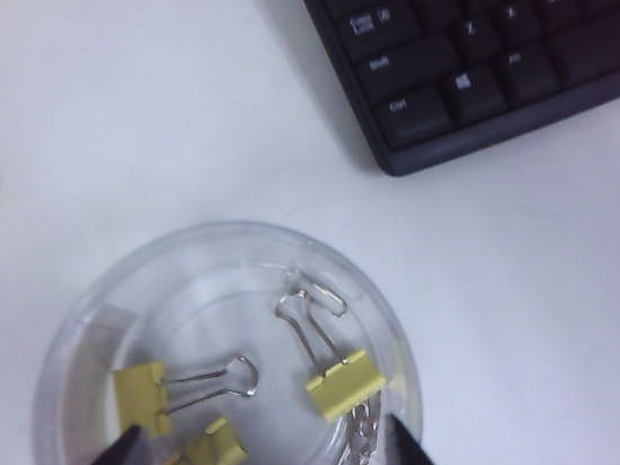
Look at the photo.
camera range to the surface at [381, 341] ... 0.20 metres.
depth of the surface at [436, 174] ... 0.22 metres.
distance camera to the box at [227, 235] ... 0.21 metres.
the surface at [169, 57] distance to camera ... 0.23 metres.
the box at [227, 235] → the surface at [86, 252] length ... 0.06 metres.
